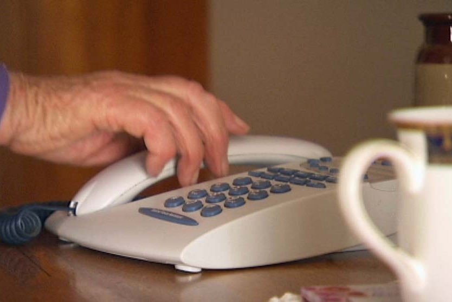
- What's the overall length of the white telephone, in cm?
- 21.8 cm
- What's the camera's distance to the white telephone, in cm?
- 66.0 cm
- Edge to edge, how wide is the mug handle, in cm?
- 3.3 cm
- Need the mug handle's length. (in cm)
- 5.9 cm
